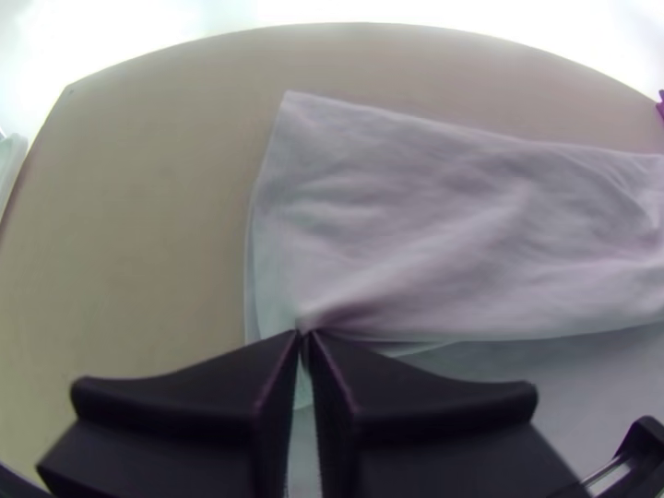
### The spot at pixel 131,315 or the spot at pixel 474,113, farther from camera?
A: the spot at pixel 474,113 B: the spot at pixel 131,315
A

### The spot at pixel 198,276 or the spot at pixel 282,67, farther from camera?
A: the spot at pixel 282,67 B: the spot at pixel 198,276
A

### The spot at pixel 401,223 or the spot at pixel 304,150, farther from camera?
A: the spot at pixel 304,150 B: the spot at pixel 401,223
A

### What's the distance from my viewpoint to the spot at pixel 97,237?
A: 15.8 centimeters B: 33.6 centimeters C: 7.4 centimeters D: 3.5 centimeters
A

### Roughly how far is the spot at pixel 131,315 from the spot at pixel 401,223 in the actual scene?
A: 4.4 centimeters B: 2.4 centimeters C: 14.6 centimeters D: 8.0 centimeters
C

